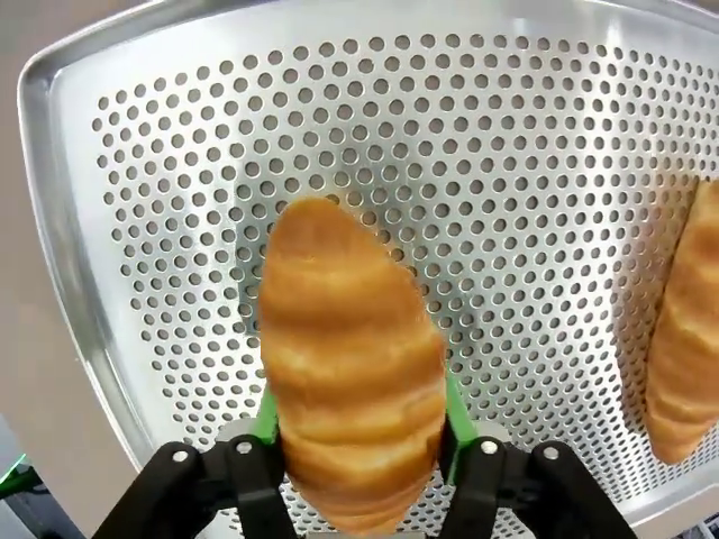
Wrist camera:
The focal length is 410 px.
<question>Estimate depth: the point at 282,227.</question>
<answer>Close to 0.108 meters.</answer>
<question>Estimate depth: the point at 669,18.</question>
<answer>Close to 0.104 meters.</answer>
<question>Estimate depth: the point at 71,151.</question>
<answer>Close to 0.119 meters.</answer>
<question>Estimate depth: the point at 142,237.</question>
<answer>Close to 0.134 meters.</answer>
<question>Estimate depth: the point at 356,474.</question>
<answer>Close to 0.103 meters.</answer>
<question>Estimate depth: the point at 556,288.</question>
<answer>Close to 0.147 meters.</answer>
